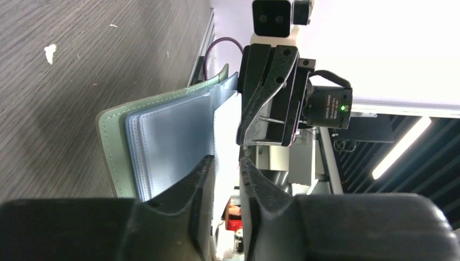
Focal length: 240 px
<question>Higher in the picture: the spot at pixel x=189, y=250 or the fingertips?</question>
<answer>The fingertips are higher in the picture.</answer>
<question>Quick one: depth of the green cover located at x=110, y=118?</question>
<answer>105mm or so.</answer>
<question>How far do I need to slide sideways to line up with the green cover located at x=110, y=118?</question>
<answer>Estimate: 51mm to the left.</answer>
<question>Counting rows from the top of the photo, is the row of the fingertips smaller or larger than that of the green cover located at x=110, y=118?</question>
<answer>The row number is larger for the fingertips.</answer>
